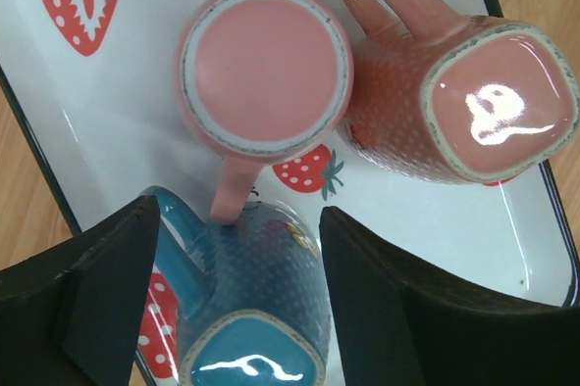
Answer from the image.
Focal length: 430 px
The side of the image the faceted pale pink mug at column 464, row 112 must move toward to reach the round pink mug at column 262, row 72 is the left.
The blue mug at column 245, row 273 lies, in relation to the faceted pale pink mug at column 464, row 112, on the left side of it in the image.
In image terms, the vertical direction the blue mug at column 245, row 273 must move to reach the round pink mug at column 262, row 72 is up.
